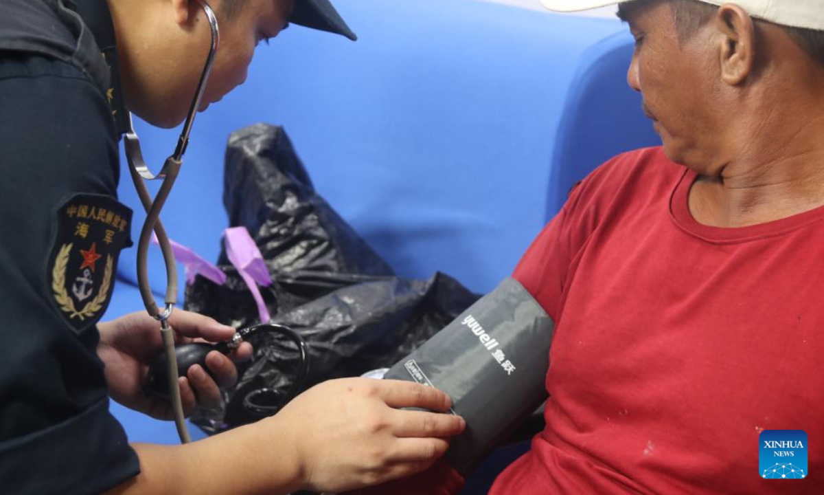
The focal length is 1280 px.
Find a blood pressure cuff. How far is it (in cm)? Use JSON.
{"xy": [486, 368], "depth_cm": 116.9}
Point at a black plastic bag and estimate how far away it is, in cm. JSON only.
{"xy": [312, 282], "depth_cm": 166.1}
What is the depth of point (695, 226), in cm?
110.4
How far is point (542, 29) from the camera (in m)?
1.760
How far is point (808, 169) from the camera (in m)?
1.064
